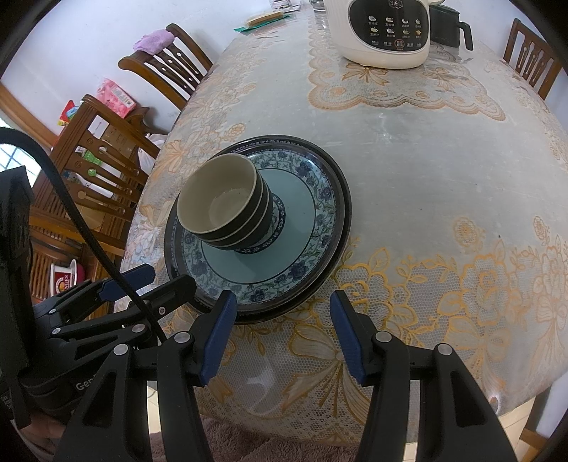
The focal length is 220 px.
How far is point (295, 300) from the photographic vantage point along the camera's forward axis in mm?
137

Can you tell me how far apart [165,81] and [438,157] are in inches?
35.23

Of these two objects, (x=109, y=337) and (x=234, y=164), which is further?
(x=234, y=164)

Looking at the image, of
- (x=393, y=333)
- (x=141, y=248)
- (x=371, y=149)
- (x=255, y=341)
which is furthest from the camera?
(x=141, y=248)

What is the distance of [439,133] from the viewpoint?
6.76 inches

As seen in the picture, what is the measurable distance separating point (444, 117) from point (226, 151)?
0.842 feet

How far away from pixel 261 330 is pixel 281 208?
0.098m

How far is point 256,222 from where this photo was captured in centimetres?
13.1

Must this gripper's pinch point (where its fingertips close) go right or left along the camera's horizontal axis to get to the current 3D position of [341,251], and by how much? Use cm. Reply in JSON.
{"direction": "right", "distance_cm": 3.6}

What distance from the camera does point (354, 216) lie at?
0.562 feet

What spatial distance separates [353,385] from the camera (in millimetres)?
125

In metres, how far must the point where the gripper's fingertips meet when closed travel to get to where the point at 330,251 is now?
0.041

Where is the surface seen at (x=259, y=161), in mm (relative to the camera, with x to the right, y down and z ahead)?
(-24, -73, 197)

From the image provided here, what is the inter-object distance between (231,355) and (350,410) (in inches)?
4.15

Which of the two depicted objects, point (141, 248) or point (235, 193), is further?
point (141, 248)

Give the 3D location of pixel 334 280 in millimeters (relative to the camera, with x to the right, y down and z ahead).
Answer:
(37, 32, 158)

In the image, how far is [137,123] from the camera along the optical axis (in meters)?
1.199

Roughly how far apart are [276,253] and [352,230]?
0.063m

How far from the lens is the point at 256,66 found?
0.332m

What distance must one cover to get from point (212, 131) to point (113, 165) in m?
0.446

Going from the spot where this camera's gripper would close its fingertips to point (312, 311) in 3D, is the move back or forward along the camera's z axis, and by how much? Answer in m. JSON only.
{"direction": "forward", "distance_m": 0.025}

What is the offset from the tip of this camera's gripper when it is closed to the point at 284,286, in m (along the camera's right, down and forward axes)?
(-0.001, -0.004, 0.016)

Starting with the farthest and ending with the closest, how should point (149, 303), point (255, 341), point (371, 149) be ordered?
point (371, 149) > point (255, 341) > point (149, 303)

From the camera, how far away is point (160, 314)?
0.110 meters

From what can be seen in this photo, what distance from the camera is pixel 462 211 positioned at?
5.57 inches

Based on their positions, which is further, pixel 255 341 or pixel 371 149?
pixel 371 149

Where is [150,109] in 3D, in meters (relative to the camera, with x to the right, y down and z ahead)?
(-1.014, -0.971, 1.214)
